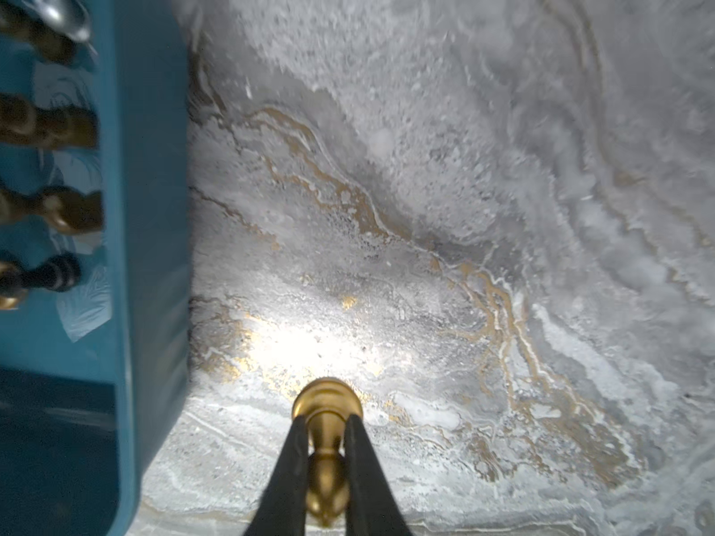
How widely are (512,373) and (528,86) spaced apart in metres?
0.133

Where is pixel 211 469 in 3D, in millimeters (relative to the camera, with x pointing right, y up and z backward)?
(-90, -115, -177)

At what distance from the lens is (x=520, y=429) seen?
7.06 inches

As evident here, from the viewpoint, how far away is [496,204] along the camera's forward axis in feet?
0.497

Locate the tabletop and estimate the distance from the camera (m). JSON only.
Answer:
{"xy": [518, 185], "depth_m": 0.150}

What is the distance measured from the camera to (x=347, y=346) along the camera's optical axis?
0.165 metres

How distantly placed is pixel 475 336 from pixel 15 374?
25.9 cm

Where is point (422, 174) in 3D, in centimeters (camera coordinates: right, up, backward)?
(3.0, 4.2, -14.7)

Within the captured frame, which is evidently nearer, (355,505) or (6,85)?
(355,505)

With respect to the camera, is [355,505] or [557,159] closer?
[355,505]

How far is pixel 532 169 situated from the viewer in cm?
14.9

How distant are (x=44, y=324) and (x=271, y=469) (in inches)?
5.88

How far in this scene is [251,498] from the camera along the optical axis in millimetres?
183

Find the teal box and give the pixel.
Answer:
(151,231)

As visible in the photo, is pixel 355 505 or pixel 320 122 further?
pixel 320 122

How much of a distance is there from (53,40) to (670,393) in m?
0.342

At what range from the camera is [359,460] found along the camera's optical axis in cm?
7.5

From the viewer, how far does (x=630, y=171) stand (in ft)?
0.498

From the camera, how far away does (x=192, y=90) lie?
5.28 inches
